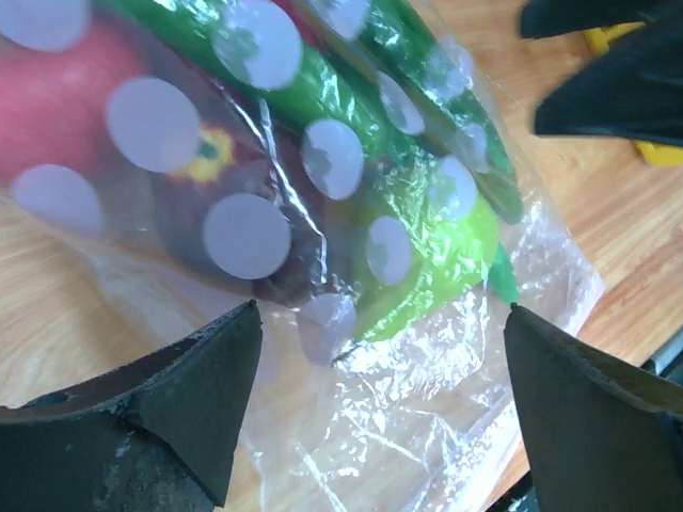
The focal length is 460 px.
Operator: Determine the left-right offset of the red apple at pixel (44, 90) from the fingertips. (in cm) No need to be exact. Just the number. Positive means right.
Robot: -9
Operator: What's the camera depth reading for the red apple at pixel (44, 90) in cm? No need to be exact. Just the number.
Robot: 12
